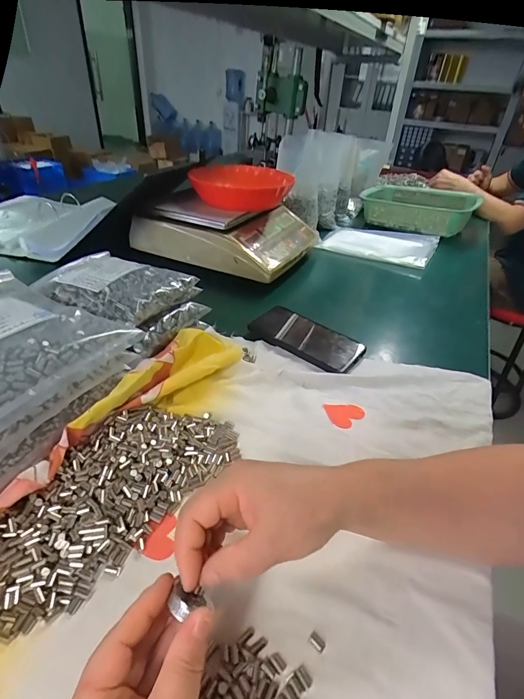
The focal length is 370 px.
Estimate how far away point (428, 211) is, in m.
0.993
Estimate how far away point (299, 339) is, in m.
0.529
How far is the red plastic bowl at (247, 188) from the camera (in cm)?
77.4
